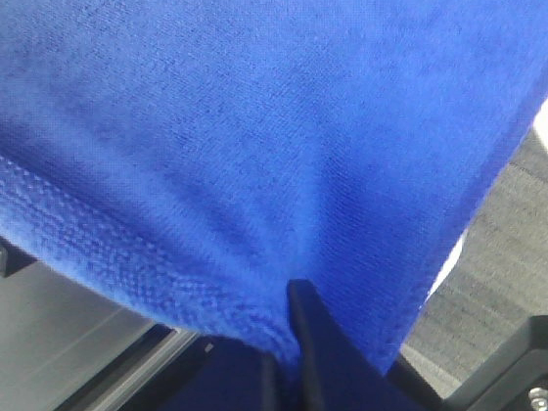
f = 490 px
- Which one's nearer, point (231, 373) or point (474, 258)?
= point (231, 373)
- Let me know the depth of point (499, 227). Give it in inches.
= 38
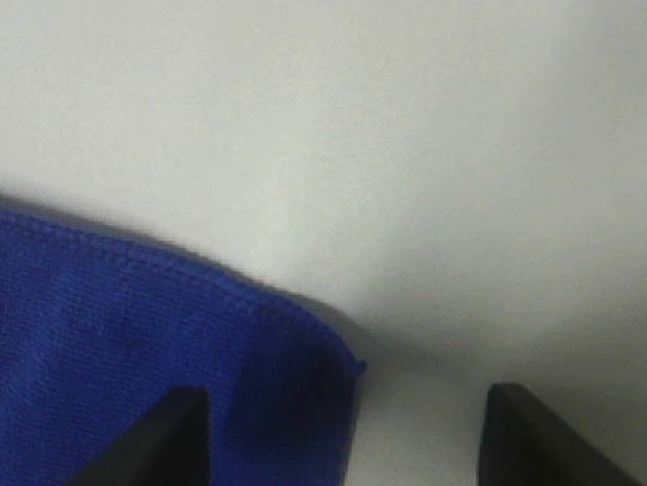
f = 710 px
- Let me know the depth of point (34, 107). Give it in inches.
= 6
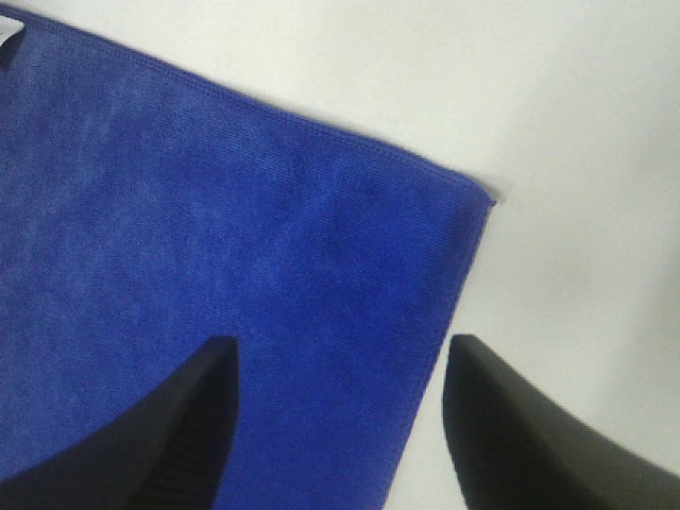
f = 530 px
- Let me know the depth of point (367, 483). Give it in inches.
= 10
